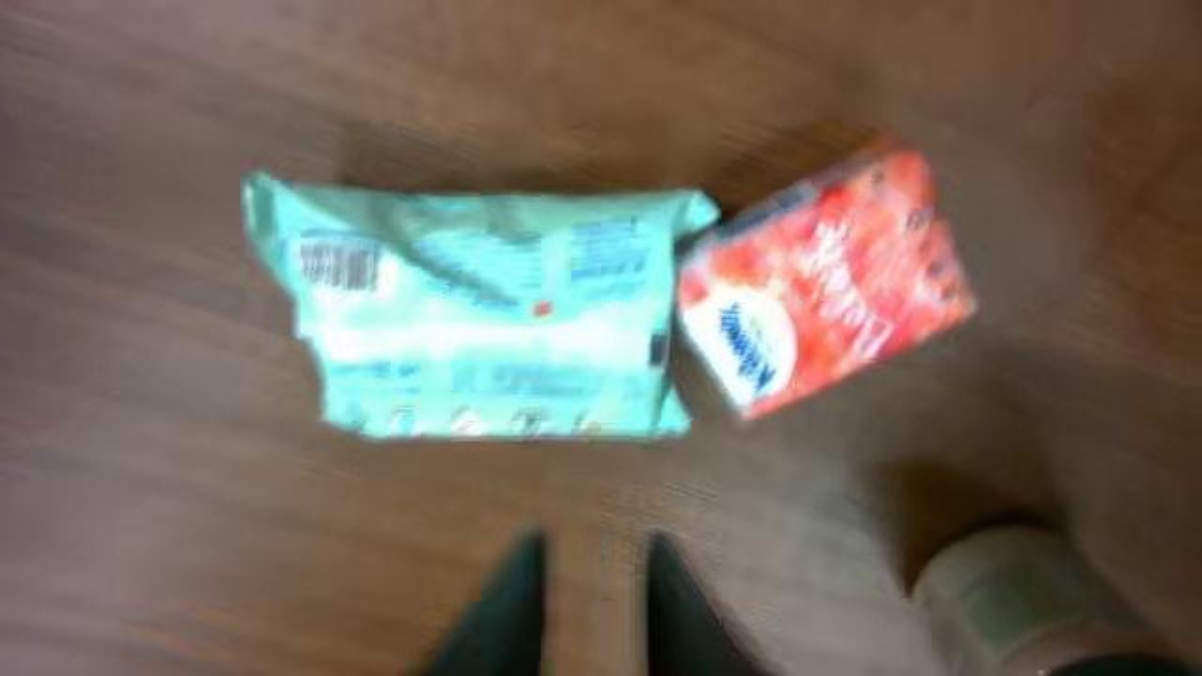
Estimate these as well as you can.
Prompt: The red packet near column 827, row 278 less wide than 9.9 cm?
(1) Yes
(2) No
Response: (1) Yes

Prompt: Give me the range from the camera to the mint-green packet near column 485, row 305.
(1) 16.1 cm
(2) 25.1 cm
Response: (1) 16.1 cm

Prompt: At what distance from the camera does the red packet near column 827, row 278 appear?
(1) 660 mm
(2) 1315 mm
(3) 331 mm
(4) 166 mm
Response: (4) 166 mm

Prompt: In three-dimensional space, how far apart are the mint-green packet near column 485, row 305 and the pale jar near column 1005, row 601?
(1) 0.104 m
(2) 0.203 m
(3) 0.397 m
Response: (2) 0.203 m

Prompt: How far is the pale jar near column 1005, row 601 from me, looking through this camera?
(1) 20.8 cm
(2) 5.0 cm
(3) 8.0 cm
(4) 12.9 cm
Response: (1) 20.8 cm

